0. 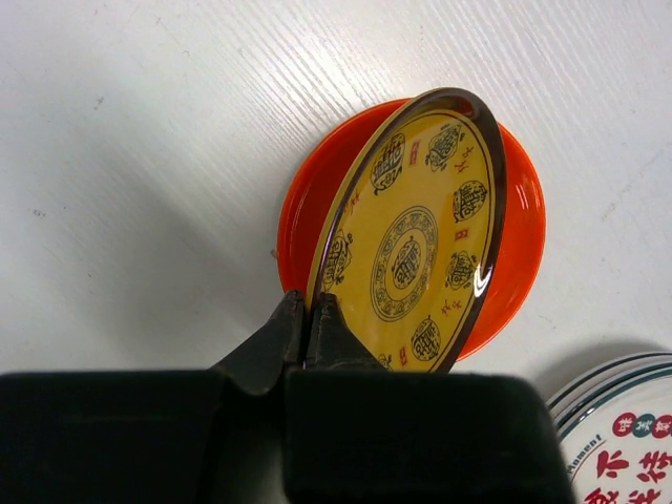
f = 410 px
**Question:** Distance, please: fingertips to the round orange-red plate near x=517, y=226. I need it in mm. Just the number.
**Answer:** 151

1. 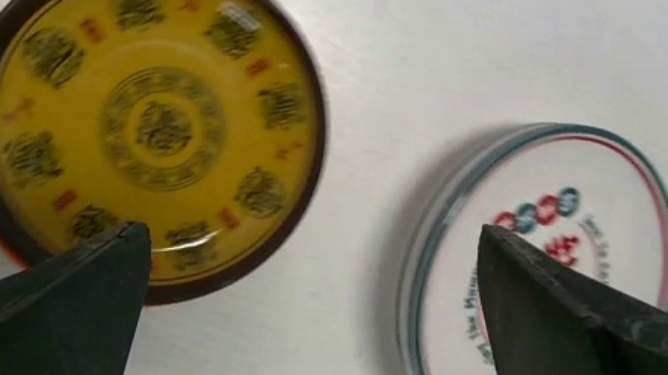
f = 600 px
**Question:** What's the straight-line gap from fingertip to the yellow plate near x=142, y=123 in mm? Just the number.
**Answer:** 139

